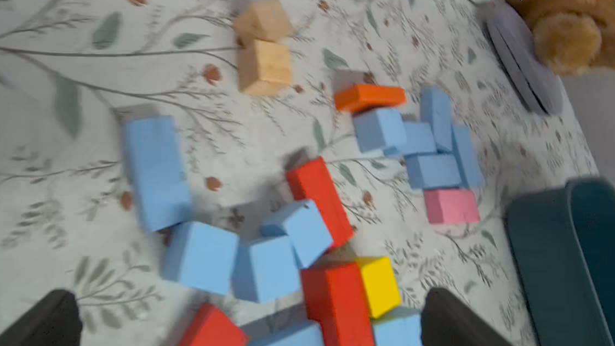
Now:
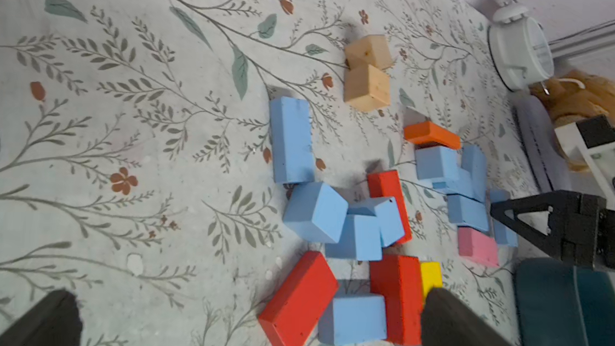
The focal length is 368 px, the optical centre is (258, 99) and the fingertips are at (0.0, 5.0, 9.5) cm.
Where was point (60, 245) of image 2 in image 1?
out of view
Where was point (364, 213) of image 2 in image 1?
[269, 235]
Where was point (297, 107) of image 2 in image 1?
[156, 128]
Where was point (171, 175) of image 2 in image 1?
out of view
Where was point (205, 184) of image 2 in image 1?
[25, 275]
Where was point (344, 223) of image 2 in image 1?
[234, 263]
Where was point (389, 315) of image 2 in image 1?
out of view
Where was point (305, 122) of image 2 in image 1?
[171, 144]
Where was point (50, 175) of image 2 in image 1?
out of view
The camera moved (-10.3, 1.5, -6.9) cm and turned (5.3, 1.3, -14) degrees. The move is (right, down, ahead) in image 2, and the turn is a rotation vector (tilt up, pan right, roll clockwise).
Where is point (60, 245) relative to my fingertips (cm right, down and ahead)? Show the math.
Match in image 1: out of view, so can't triangulate
Estimated depth ≈ 18.4 cm
Right of the camera ≈ -9.9 cm
Down from the camera ≈ 6.8 cm
From the fingertips = (right, down, depth) − fingertips = (-9.9, 6.8, 18.4) − (0.0, 5.0, 9.5) = (-9.9, 1.8, 8.9) cm
Between the fingers? no
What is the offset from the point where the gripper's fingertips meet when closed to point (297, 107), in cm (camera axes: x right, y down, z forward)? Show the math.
Match in image 1: (156, 128)
Lens distortion: small
Without the rotation = (156, 128) rotated by (-5.3, -1.3, 14) degrees = (138, 135)
Disparity in x = 138 − 297 = -159 px
Pixels from centre = 138 − 258 = -120 px
Depth = (focal length × move right − pixels from centre × move ahead) / disparity = (368 × (-10.3) − (-120) × (-6.9)) / (-159) = (-3790.4 − 828) / (-159) = -4618.4 / (-159) = 29.0 cm
Right of the camera = (x − centre x) × depth / focal length = (297 − 258) × 29.0 / 368 = 3.1 cm
Down from the camera = (y − centre y) × depth / focal length = (107 − 99) × 29.0 / 368 = 0.6 cm
From the fingertips = (right, down, depth) − fingertips = (3.1, 0.6, 29.0) − (0.0, 5.0, 9.5) = (3.1, -4.4, 19.5) cm
Between the fingers? no
